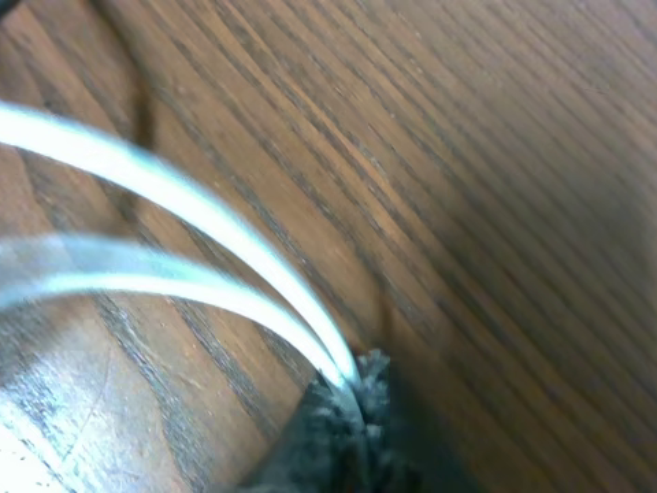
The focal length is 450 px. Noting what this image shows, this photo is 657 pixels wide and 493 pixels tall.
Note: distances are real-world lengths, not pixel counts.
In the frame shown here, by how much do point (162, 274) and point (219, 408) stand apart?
32 mm

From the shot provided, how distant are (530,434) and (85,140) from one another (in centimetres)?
12.7

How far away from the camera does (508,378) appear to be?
4.20 inches

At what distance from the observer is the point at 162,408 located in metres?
0.095

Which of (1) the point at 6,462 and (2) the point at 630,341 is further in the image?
(2) the point at 630,341

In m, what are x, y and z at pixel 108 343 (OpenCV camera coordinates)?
(-0.047, 0.021, 0.096)

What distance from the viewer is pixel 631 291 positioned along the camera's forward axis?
11.7cm

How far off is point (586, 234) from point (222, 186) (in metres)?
0.098

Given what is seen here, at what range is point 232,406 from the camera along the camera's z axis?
9.7 centimetres

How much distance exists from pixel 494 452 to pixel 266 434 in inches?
2.09

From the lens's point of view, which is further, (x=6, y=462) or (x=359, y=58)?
(x=359, y=58)

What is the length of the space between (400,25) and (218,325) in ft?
0.319

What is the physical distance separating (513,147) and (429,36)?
0.041 m

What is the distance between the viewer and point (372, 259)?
0.109m

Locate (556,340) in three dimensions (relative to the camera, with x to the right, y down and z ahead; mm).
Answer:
(58, 24, 111)

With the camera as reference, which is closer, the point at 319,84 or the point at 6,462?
the point at 6,462

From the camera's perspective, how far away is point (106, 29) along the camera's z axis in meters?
0.114

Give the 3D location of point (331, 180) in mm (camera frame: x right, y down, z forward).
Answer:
(1, -17, 113)

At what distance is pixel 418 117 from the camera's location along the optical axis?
0.395 feet

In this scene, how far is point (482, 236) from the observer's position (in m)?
0.115

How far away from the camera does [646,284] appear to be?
0.388 ft
